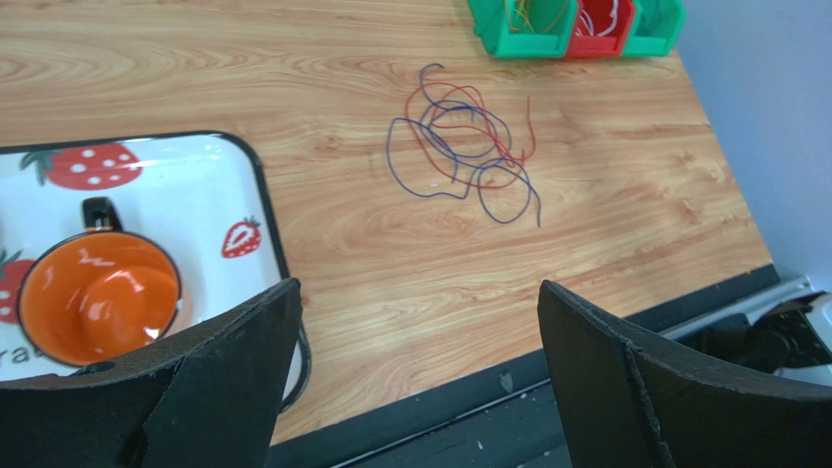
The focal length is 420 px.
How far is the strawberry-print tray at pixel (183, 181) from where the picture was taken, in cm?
38.6
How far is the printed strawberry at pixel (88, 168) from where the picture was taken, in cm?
35.9
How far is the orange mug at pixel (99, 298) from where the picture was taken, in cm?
32.8
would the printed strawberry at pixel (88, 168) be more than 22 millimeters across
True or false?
True.
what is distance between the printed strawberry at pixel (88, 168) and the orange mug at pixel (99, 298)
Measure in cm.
11.6
